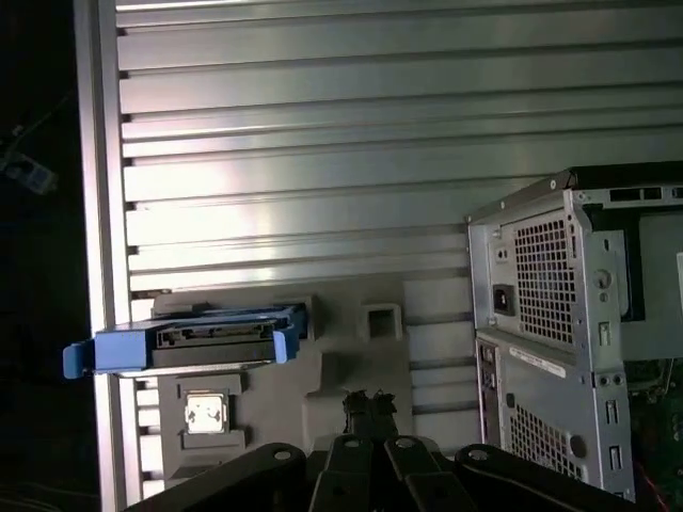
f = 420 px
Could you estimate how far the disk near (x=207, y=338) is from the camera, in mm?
219
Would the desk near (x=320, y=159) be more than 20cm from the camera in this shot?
Yes
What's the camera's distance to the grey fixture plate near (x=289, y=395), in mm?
362
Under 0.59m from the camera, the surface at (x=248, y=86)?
Yes
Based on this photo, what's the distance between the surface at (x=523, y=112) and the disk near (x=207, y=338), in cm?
34
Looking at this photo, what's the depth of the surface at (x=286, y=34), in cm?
38
